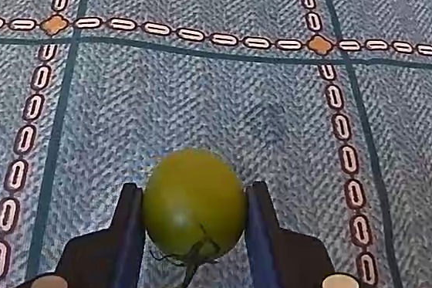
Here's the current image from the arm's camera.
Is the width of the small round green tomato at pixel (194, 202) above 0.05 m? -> no
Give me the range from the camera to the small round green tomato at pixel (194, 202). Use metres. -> roughly 0.107 m
